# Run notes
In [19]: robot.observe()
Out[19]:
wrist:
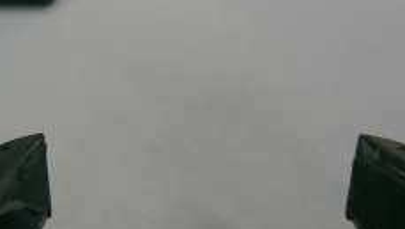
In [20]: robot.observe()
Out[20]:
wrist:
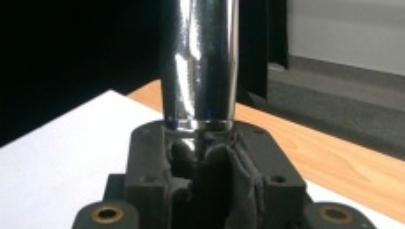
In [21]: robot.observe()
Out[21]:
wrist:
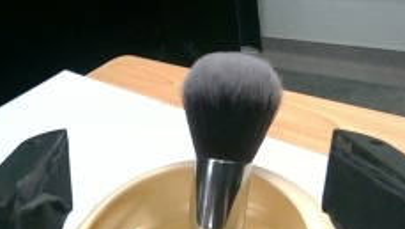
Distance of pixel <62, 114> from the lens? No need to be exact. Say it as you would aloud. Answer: Forty-two centimetres
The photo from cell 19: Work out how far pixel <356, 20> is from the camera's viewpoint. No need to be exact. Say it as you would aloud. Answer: Twenty-one centimetres
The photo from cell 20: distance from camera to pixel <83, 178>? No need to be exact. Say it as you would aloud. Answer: Forty-one centimetres
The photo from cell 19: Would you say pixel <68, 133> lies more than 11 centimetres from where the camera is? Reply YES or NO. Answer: YES
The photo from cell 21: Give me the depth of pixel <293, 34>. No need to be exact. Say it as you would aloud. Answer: One hundred eighty-one centimetres
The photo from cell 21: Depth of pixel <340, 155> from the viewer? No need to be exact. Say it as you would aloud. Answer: Ten centimetres
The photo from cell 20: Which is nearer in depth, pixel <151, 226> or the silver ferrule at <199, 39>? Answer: Pixel <151, 226>
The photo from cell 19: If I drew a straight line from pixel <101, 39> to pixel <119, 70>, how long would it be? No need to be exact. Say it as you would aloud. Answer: Two centimetres
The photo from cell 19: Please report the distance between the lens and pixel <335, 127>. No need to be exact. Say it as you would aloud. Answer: Seventeen centimetres
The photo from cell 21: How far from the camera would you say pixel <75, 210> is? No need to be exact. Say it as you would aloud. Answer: Twenty-nine centimetres
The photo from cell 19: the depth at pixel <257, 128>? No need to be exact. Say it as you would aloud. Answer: Seventeen centimetres
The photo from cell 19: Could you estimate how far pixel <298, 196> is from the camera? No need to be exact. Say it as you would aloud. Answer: Fifteen centimetres
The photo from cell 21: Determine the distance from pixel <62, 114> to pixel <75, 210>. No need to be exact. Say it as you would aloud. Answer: Sixteen centimetres
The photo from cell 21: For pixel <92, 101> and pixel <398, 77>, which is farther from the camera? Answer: Pixel <398, 77>
